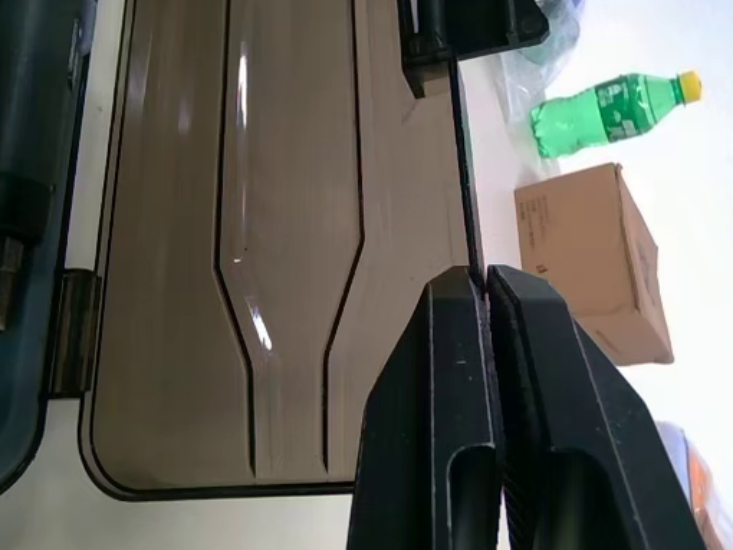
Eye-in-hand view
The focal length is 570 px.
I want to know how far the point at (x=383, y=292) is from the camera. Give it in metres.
0.123 metres.

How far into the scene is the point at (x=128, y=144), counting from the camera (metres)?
0.149 metres.

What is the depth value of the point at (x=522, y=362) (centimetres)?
6.8 centimetres.

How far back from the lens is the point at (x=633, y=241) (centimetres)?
47.4 centimetres.

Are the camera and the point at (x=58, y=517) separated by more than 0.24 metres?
Nope.

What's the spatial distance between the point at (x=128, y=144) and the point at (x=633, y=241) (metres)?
0.435 metres.

